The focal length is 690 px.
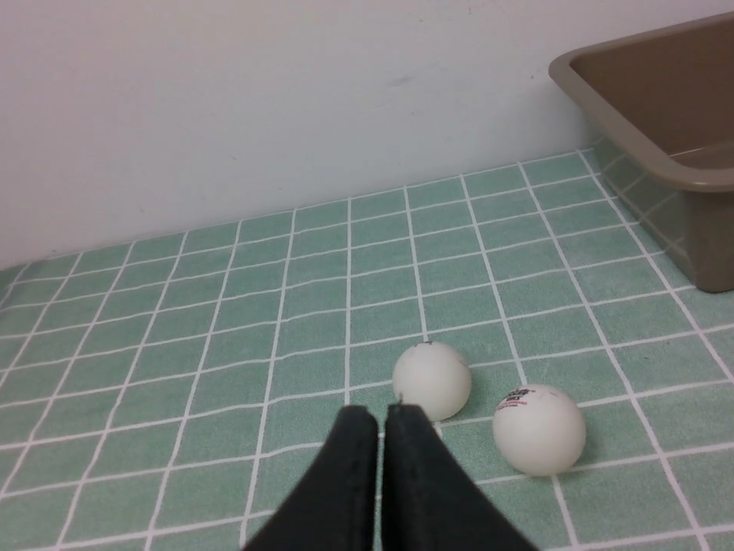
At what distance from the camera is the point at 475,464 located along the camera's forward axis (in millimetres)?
313

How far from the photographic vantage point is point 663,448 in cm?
30.2

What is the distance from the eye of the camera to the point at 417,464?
9.2 centimetres

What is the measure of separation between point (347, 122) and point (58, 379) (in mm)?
270

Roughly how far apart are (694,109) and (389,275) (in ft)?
0.827

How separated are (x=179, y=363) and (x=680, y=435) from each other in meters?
0.274

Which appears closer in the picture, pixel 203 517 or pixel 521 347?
pixel 203 517

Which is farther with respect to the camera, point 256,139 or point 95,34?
point 256,139

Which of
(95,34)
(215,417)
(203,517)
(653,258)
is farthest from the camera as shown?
(95,34)

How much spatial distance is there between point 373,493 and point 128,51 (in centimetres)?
47.0

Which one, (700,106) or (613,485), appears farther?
(700,106)

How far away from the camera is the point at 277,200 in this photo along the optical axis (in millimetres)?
557

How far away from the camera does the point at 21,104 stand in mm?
502

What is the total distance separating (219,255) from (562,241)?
0.248m

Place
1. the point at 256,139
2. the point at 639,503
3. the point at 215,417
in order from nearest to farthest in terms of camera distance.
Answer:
the point at 639,503, the point at 215,417, the point at 256,139

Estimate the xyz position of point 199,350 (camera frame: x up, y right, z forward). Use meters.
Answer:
(-0.046, -0.103, 0.422)

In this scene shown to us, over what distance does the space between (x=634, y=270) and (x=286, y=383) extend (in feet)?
0.709

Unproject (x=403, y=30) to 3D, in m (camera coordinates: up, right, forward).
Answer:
(0.173, 0.026, 0.492)

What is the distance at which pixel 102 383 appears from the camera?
0.412 meters

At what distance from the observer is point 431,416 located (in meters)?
0.331

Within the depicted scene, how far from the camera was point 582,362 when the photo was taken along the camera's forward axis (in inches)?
14.02

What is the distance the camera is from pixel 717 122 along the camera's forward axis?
19.74 inches

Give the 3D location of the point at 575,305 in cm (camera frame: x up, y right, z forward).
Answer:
(-1.7, 11.9, 39.5)
